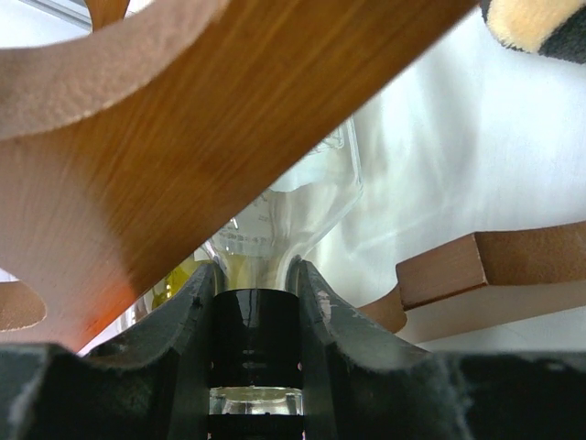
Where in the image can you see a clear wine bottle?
[299, 206]

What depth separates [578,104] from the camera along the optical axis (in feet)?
0.432

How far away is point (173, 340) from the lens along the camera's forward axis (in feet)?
0.253

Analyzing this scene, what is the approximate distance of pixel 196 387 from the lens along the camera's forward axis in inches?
3.83

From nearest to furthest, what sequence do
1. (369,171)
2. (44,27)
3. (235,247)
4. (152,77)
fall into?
(152,77)
(235,247)
(369,171)
(44,27)

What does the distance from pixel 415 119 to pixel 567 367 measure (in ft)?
0.538

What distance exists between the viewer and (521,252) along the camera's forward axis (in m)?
0.103

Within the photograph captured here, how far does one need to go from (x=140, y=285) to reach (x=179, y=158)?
0.136ft

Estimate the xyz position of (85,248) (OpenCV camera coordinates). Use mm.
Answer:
(-33, 5, 60)

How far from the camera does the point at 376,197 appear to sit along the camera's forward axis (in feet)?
0.635

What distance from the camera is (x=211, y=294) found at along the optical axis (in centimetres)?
12.5

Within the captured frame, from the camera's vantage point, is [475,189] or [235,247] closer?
[235,247]

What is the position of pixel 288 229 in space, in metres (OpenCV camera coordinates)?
(-0.002, 0.003, 0.129)

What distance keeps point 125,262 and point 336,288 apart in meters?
0.149

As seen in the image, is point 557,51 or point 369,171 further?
point 369,171

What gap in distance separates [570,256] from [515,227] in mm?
41

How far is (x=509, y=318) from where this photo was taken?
0.413 feet

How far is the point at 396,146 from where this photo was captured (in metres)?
0.190
